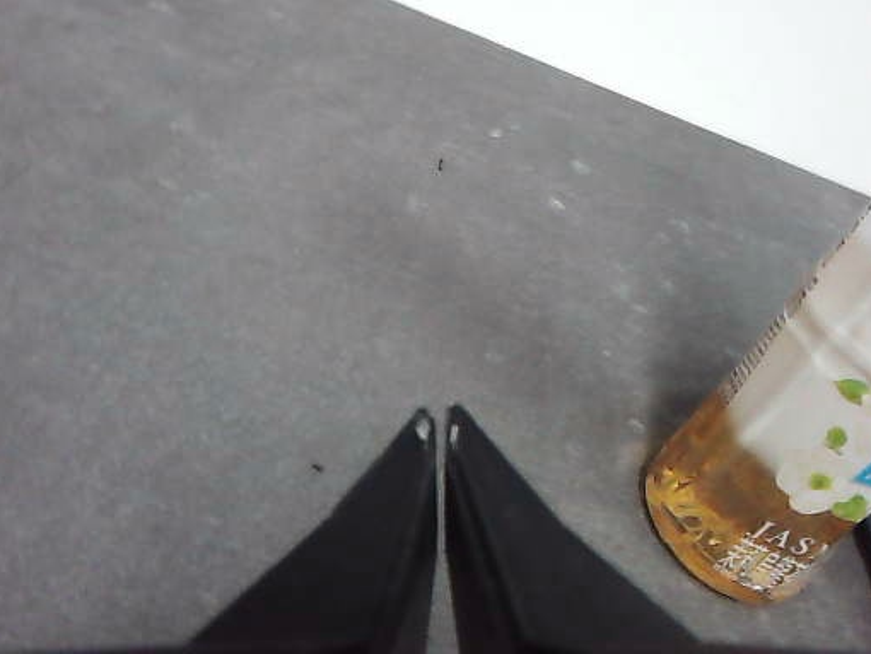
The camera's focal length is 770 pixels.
Is the gap between the fingertips and the bottle smaller than 10 inches? Reply YES or NO.
=> YES
